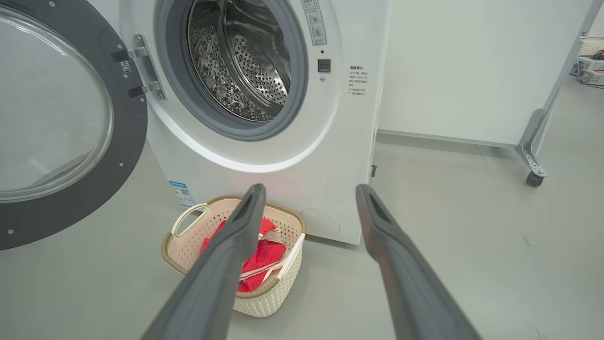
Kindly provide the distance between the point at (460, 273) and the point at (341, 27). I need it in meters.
0.574 meters
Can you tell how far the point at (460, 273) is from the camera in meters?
0.522 meters
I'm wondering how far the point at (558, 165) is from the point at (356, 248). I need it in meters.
0.893 meters
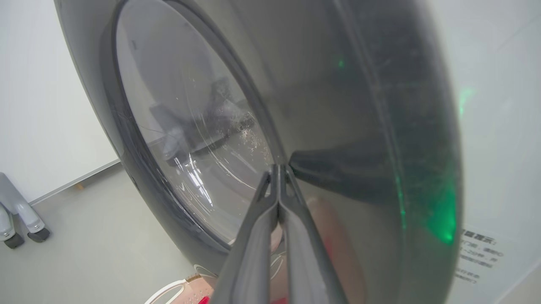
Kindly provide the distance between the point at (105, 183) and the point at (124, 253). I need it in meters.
0.413 meters
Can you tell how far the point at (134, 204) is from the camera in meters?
0.758 meters
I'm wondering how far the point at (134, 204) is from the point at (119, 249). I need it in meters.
0.189 meters
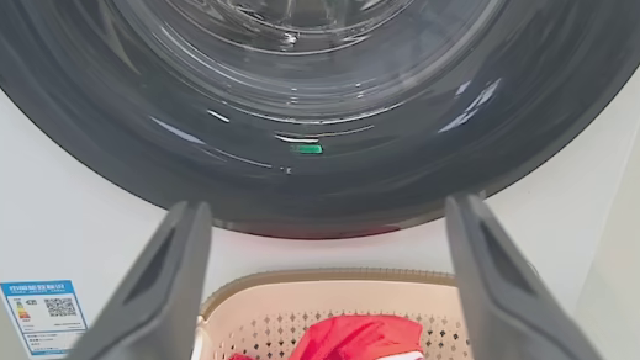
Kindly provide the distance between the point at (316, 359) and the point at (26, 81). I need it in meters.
0.295 meters
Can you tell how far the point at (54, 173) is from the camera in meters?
0.472 meters
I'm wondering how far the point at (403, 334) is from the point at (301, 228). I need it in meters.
0.116 meters
